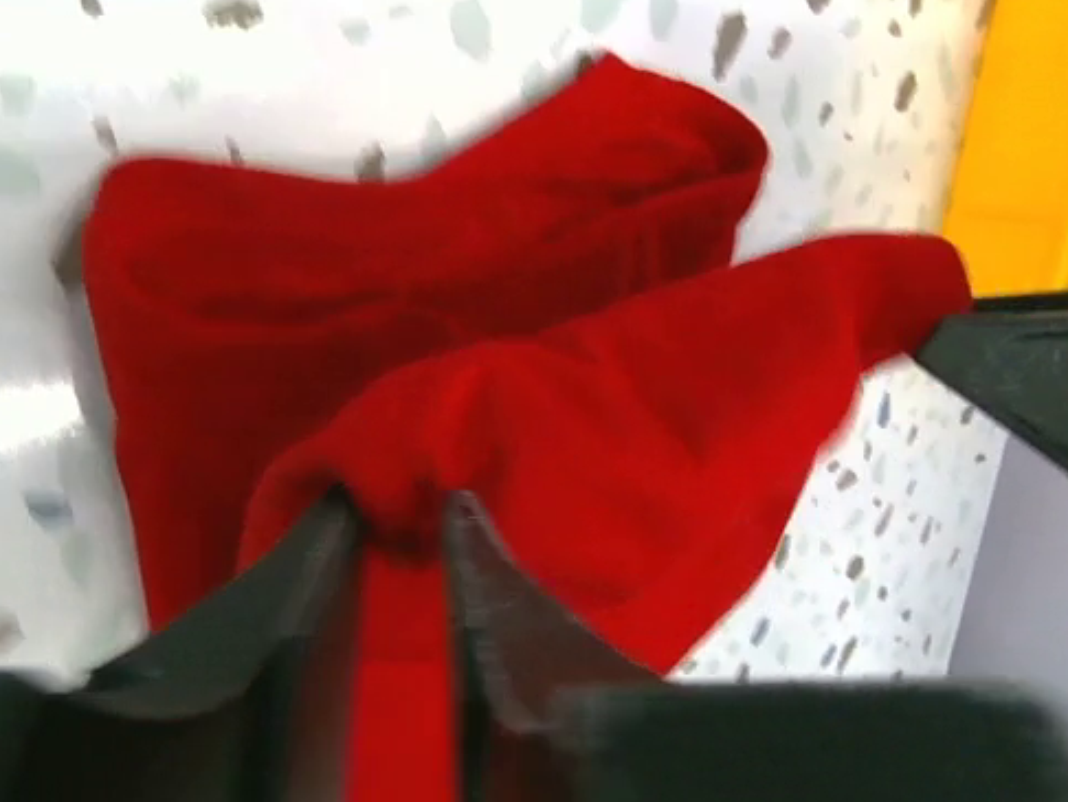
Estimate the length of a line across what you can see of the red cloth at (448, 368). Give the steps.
Physical size ≈ 23.8 cm
Edge pixels: (154, 624), (739, 115)
Size in pixels = √((739 − 154)² + (624 − 115)²) = 775 px
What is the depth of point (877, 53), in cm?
36.5
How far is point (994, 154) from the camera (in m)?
0.423
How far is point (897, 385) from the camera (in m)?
0.470
